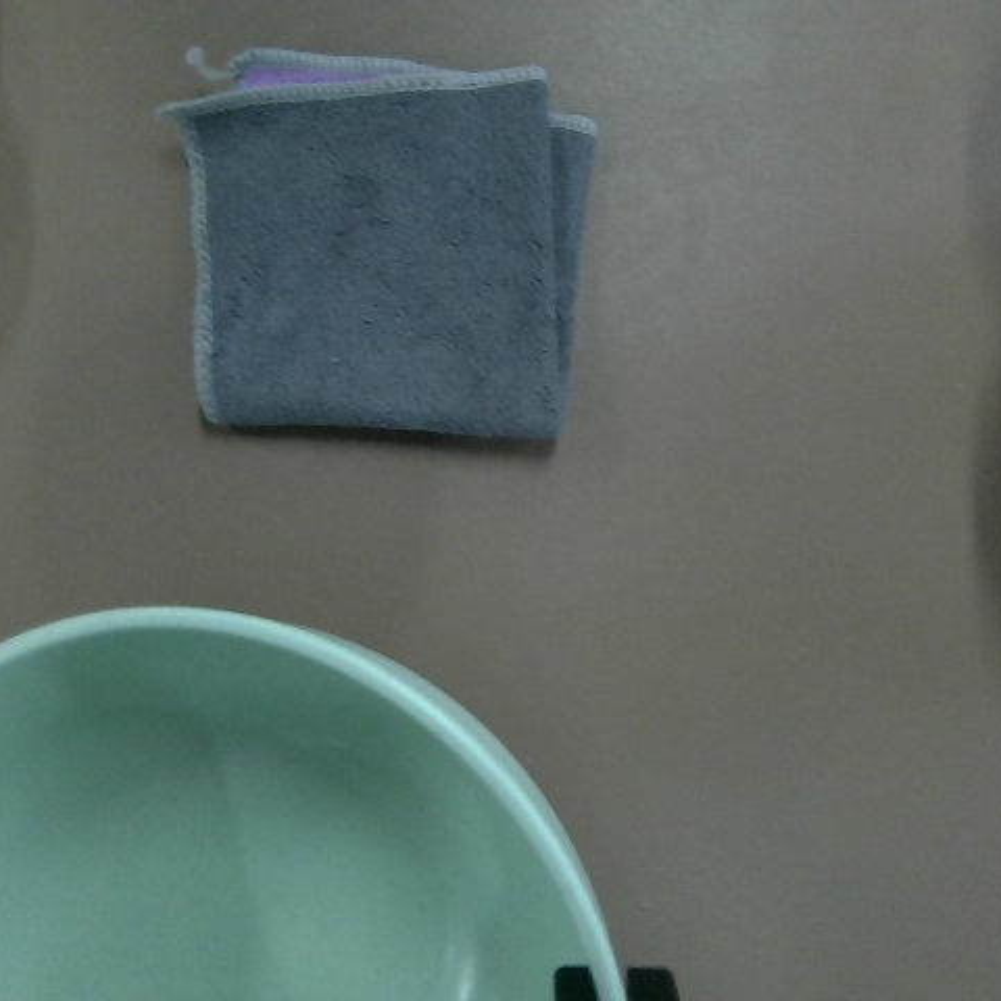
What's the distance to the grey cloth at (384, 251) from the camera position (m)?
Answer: 0.317 m
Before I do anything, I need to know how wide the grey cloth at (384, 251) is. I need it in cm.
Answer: 12.9 cm
